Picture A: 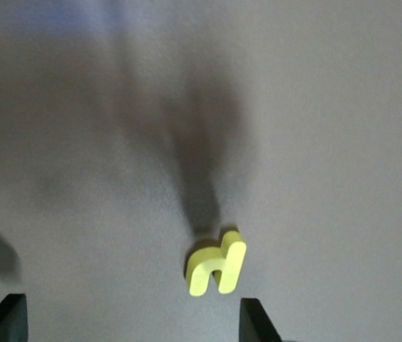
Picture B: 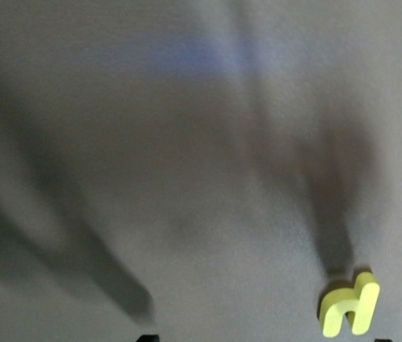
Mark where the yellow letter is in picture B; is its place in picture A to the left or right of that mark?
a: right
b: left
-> b
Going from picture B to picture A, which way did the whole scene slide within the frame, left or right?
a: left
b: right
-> a
